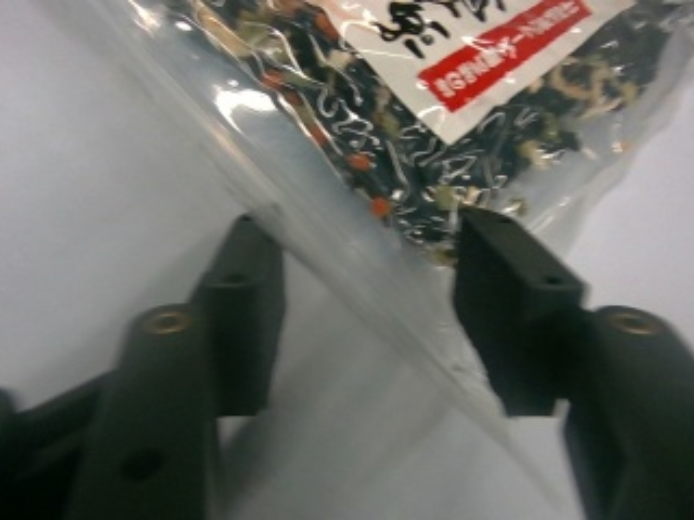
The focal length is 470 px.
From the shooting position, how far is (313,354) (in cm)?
10.3

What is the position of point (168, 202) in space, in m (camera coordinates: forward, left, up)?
(0.106, 0.040, 0.013)

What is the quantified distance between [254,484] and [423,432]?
0.124 feet

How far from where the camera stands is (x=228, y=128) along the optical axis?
0.114m

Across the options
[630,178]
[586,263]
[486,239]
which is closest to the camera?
[486,239]

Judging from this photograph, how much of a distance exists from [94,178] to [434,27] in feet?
0.311

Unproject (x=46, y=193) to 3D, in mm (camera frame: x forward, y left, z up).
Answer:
(98, 64, 14)

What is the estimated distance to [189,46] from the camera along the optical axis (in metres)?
0.114

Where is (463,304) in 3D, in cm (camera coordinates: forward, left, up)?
(9.6, -2.3, -0.9)

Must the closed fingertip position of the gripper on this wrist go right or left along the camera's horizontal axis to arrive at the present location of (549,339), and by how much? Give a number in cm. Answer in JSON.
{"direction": "right", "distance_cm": 2.9}

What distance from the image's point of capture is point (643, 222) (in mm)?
152

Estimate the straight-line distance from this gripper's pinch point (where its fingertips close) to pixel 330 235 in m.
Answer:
0.008

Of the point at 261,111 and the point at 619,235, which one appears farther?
the point at 619,235

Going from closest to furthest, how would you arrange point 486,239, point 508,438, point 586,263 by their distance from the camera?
point 486,239 < point 508,438 < point 586,263

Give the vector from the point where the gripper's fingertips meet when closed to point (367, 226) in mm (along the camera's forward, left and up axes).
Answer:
(3, -2, 3)

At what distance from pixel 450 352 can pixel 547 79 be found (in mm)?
85

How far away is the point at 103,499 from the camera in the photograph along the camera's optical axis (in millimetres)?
46

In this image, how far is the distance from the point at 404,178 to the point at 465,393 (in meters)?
0.052

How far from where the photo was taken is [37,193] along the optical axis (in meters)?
0.098

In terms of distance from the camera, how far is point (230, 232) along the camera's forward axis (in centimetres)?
10.2

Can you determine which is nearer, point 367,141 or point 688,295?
point 367,141

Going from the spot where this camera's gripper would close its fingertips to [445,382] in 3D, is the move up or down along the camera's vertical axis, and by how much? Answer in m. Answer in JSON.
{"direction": "down", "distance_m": 0.033}

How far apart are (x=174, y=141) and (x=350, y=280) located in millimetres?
53

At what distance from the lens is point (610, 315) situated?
2.88 inches

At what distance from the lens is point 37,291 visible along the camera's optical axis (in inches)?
3.59

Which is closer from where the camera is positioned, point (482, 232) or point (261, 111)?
point (482, 232)

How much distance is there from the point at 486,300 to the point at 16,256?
3.62 inches
